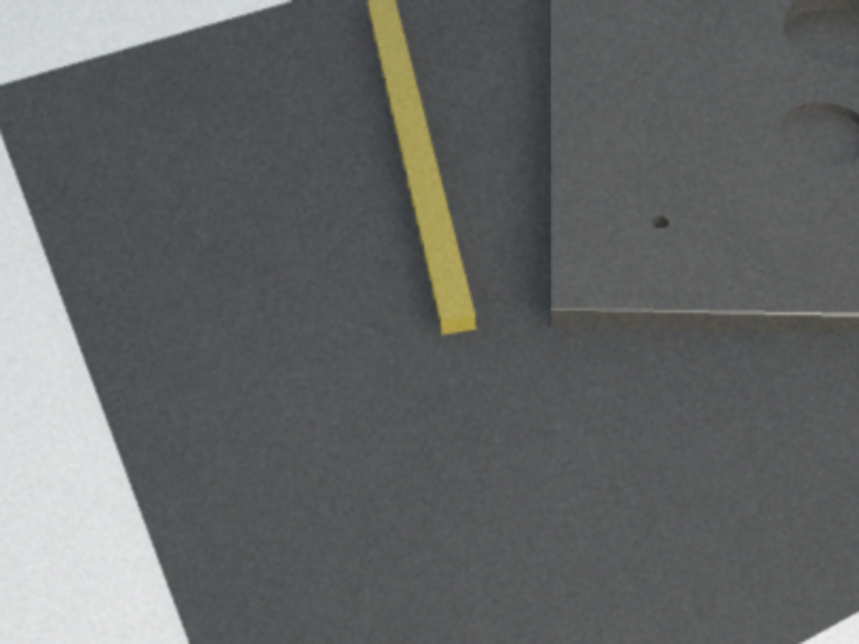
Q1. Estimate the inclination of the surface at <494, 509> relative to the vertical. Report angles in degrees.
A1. 90 deg

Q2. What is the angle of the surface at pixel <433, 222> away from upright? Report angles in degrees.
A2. 89 deg

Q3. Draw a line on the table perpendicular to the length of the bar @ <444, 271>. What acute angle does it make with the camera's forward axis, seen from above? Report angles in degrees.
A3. 81 deg

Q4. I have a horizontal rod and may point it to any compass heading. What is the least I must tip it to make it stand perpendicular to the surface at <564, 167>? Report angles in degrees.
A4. 90 deg

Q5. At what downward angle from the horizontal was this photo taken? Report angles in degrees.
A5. 50 deg

